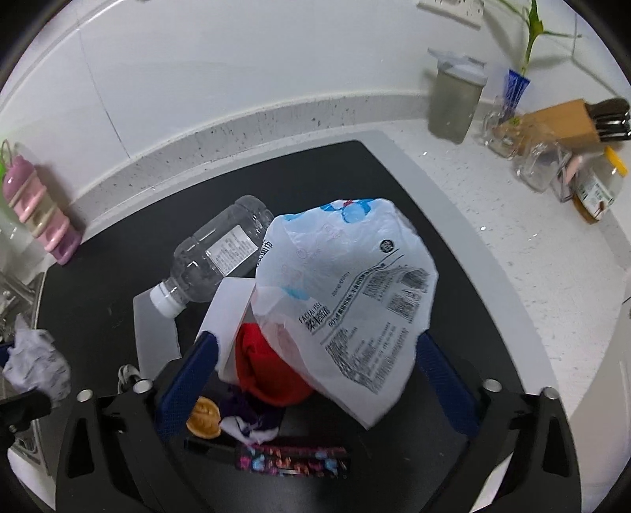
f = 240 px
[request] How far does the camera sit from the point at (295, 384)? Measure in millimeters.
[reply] About 134 mm from the camera.
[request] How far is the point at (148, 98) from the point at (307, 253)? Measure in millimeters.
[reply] Around 316 mm.
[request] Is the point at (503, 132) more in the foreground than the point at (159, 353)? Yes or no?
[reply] no
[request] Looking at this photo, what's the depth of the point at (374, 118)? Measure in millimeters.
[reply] Somewhere near 360 mm.
